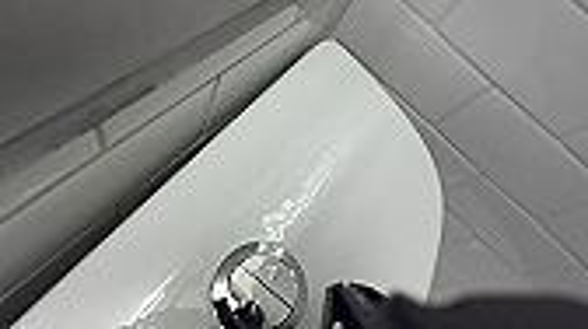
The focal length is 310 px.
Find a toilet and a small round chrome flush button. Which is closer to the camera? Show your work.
Toilet: pixel (299, 211), depth: about 21.4 cm
Small round chrome flush button: pixel (260, 288), depth: about 18.3 cm
Comparison: 18.3 < 21.4
Answer: small round chrome flush button
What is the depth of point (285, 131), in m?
0.242
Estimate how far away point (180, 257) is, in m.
0.179
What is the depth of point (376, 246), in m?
0.224
